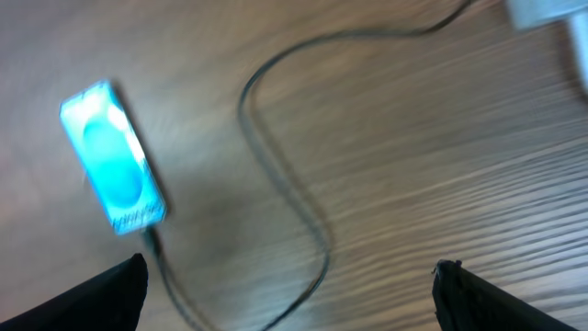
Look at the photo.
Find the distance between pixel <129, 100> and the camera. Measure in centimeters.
Somewhere near 29.3 centimeters.
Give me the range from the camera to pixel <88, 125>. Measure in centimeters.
It's 29.7 centimeters away.
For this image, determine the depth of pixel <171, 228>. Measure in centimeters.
Around 30.8 centimeters.
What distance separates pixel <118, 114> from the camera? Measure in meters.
The camera is 0.288 meters from pixel <118, 114>.
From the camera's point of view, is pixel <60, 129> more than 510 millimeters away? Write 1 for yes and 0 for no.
0
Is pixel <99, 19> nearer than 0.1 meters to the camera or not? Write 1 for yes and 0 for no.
0
